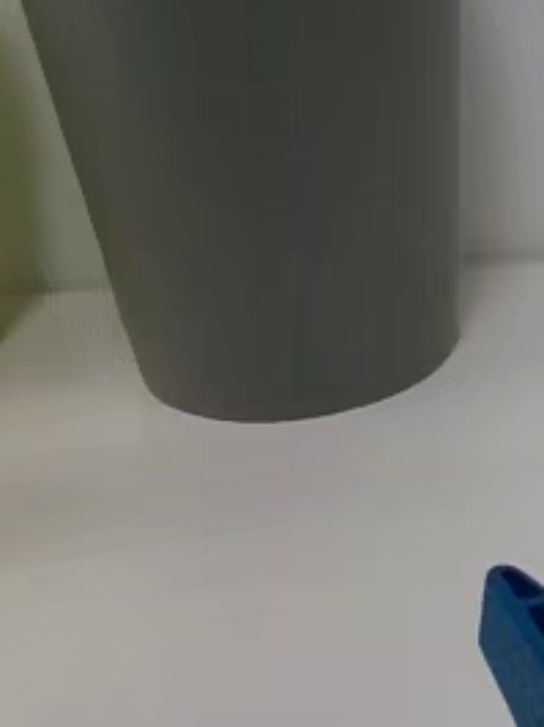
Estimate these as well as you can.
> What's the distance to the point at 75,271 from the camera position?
about 26.2 inches
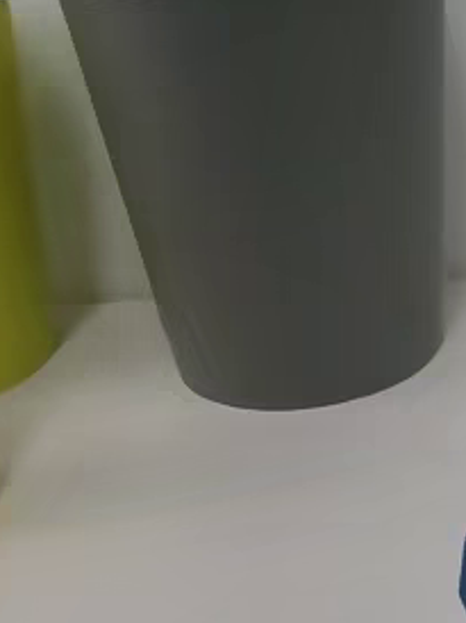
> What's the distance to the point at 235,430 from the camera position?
about 18.2 inches
